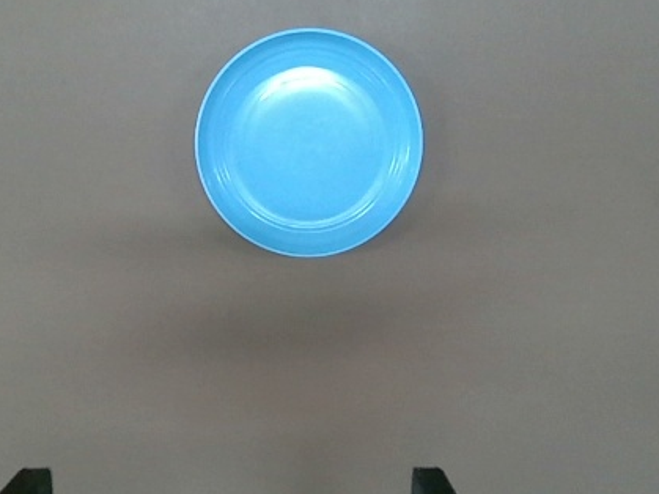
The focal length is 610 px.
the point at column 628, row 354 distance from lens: 62 cm.
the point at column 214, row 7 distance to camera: 52 cm.
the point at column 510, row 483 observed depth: 65 cm.
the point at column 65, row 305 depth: 58 cm.
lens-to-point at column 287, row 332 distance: 60 cm.
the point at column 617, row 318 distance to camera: 61 cm.
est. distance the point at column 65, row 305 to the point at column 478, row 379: 42 cm.
